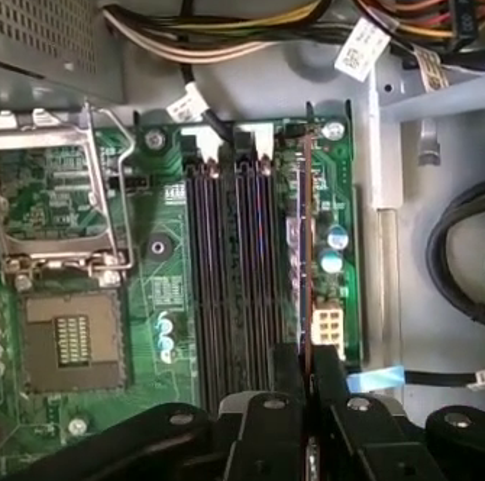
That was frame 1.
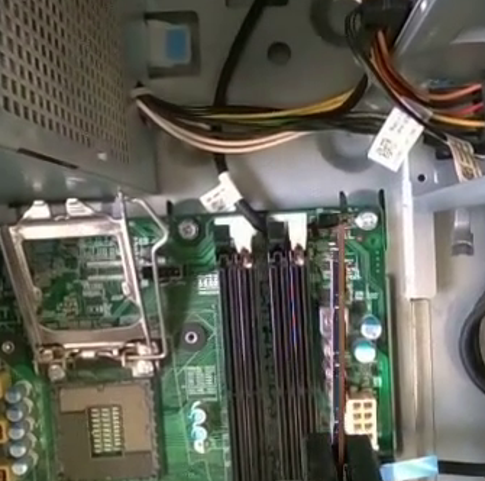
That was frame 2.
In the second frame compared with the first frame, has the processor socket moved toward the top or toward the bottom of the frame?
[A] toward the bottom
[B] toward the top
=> A
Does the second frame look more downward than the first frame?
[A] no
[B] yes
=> A
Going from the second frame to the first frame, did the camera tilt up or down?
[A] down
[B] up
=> A
